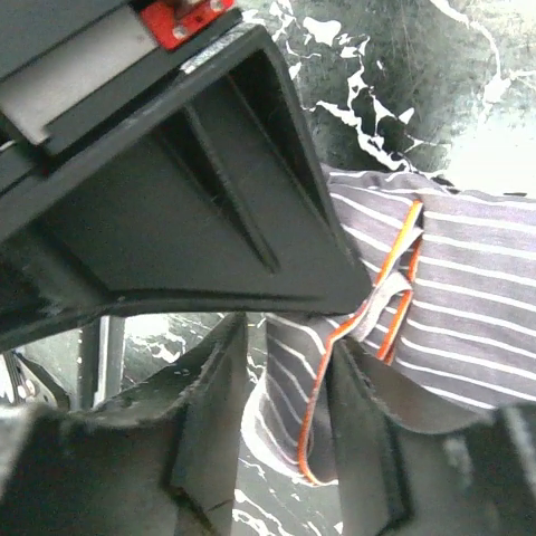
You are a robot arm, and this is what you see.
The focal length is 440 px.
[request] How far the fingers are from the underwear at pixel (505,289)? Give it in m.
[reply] 0.071 m
